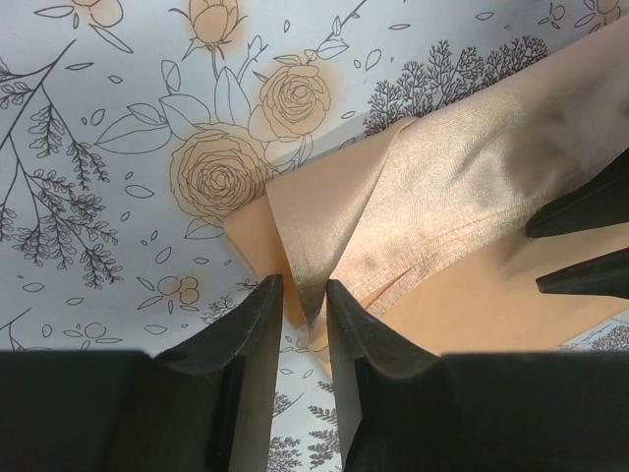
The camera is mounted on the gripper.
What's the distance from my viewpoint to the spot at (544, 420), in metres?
Estimated at 0.030 metres.
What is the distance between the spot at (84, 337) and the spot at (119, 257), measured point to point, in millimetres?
Straight line: 41 millimetres.
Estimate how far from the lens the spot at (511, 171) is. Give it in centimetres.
The spot at (511, 171) sits about 17.8 centimetres away.
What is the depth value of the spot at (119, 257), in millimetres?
That's 152 millimetres.
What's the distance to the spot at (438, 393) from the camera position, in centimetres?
Close to 3.3 centimetres.
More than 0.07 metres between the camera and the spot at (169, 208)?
Yes
